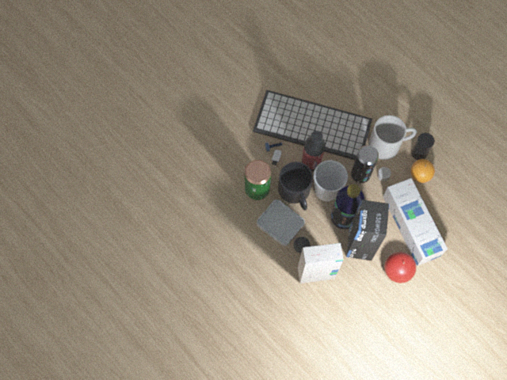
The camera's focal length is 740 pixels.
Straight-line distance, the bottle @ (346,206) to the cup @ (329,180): 0.2 m.
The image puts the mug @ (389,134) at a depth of 2.0 m.
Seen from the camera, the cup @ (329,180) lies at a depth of 1.9 m.
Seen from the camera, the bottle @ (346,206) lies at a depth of 1.8 m.
